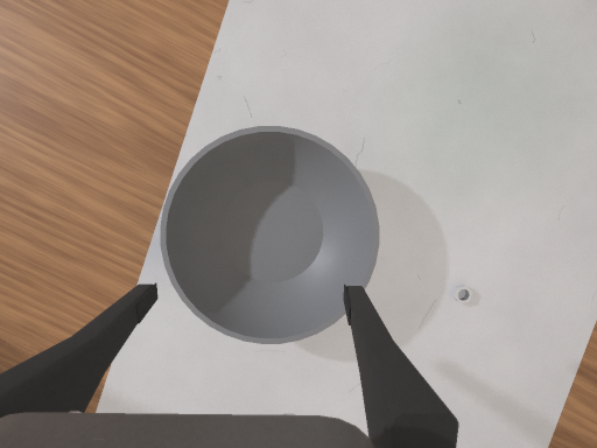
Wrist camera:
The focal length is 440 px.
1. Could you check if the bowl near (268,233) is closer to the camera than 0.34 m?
Yes.
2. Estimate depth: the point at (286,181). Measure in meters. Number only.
0.254
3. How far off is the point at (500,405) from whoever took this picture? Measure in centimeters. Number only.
27.0
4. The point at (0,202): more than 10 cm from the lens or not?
Yes.
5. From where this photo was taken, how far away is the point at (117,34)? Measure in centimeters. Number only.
25.2
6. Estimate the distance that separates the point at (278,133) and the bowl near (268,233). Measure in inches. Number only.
2.4
